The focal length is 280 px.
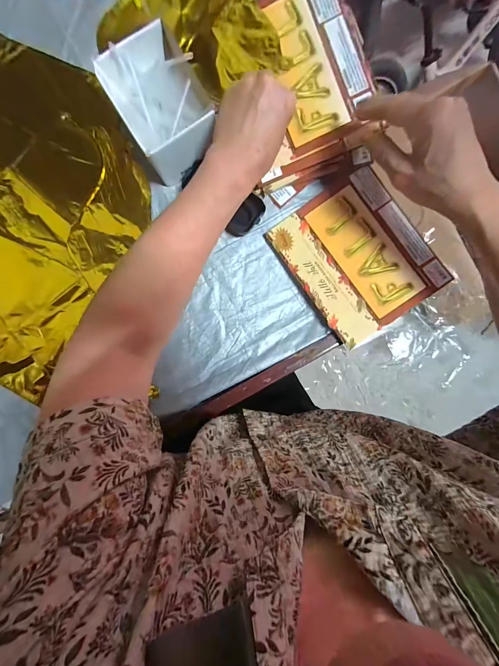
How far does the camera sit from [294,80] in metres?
0.354

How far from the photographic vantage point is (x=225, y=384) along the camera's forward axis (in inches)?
15.32

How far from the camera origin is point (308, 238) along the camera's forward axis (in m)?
0.378

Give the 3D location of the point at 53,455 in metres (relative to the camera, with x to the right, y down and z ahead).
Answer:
(-0.121, 0.076, 0.172)

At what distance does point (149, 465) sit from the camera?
0.660 feet

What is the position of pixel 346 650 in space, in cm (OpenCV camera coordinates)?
(5.2, 17.1, 15.0)

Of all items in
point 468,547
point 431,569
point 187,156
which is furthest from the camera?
point 187,156

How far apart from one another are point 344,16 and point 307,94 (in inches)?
3.80

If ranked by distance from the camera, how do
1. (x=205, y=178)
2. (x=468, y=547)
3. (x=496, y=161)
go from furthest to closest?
(x=496, y=161) → (x=205, y=178) → (x=468, y=547)

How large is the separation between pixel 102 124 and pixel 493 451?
630mm

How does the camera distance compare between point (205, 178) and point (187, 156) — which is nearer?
point (205, 178)

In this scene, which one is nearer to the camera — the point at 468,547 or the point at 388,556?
the point at 388,556

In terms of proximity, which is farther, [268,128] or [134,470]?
[268,128]

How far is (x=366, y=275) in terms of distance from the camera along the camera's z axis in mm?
369

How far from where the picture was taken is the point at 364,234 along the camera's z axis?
0.371 m

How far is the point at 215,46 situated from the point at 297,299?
13.52 inches

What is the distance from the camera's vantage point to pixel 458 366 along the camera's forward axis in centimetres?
110.9

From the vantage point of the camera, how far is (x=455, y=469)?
0.261 m

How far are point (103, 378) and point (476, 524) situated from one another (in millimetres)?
292

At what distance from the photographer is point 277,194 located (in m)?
0.387

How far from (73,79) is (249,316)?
16.05 inches

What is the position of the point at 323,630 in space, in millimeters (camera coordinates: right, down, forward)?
(43, 172, 161)

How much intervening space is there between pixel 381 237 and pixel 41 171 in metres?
0.472
